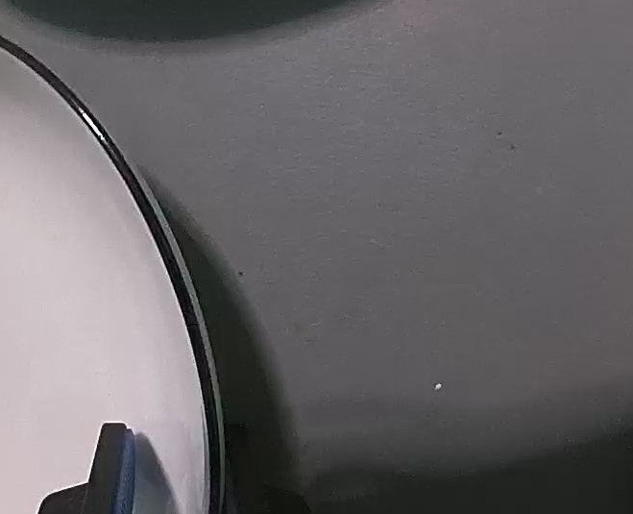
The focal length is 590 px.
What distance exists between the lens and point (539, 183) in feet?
0.351

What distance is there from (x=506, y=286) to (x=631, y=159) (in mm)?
36

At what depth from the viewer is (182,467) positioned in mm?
103

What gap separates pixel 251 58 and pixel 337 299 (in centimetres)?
5.1

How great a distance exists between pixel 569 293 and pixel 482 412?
0.093ft

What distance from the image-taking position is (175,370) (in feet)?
0.332

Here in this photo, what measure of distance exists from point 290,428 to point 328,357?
17 millimetres

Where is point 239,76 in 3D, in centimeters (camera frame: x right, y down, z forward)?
(-1.5, -3.7, 11.7)

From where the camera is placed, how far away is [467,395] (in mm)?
112

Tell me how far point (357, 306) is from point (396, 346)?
0.011 metres

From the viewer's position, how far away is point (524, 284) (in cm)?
10.9

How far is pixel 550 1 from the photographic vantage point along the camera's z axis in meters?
0.104

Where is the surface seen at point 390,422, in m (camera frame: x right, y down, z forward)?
(0.016, 0.032, 0.115)

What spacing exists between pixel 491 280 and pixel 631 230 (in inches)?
1.21

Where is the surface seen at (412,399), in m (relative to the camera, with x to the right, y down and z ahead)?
(0.020, 0.027, 0.114)

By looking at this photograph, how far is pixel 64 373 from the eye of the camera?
0.379 ft

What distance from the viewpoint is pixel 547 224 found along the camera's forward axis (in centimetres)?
10.7

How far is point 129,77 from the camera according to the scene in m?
0.121
